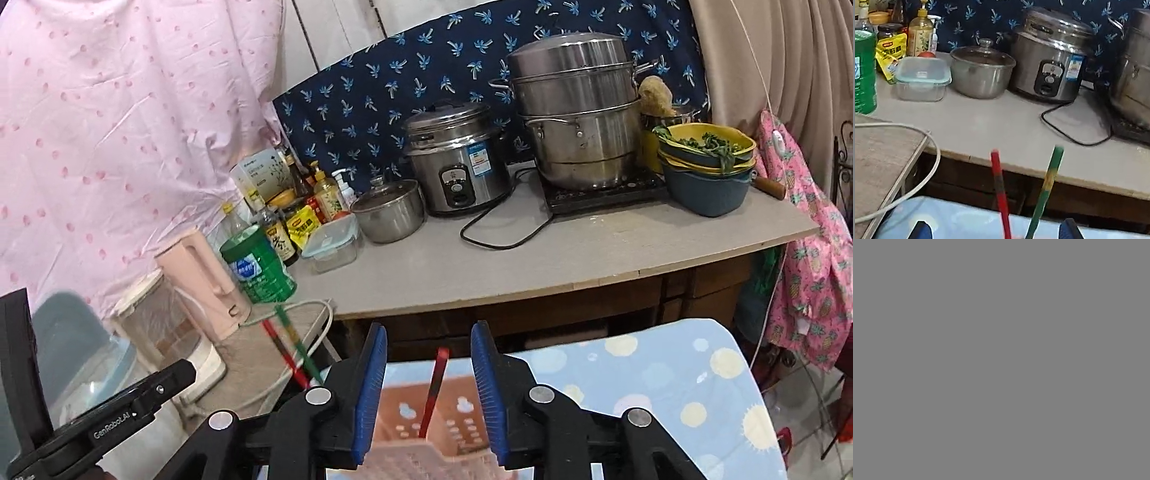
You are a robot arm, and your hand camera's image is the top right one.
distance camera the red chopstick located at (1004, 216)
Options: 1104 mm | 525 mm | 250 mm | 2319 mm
250 mm
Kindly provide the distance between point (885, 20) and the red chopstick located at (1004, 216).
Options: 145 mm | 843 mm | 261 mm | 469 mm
843 mm
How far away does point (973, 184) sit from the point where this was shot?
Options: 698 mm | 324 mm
698 mm
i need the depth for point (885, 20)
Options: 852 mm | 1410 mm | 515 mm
852 mm
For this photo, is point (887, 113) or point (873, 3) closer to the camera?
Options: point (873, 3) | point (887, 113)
point (887, 113)
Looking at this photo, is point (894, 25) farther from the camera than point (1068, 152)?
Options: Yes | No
Yes
